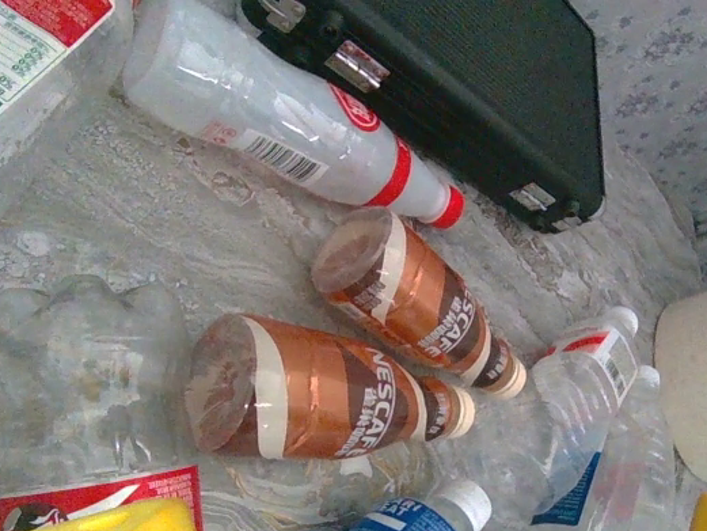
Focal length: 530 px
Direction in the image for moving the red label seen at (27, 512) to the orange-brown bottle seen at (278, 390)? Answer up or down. Up
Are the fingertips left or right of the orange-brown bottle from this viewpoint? Right
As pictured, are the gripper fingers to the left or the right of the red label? Right
